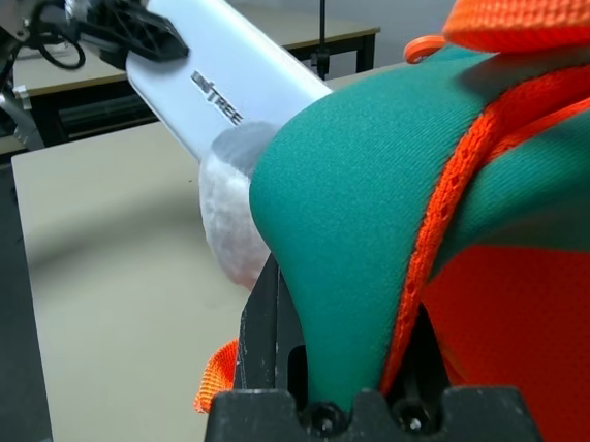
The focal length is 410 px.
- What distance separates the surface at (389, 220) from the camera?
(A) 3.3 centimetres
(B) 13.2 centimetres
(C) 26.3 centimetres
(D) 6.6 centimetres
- (D)
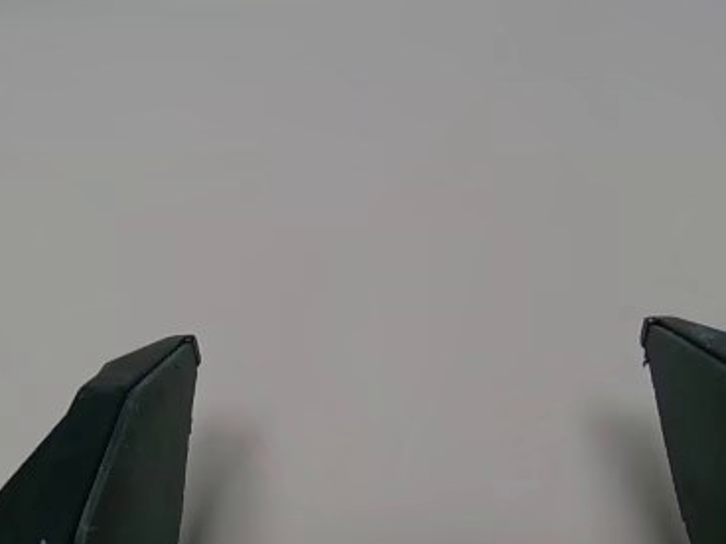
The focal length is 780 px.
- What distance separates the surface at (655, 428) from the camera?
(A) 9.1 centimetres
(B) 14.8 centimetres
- (B)
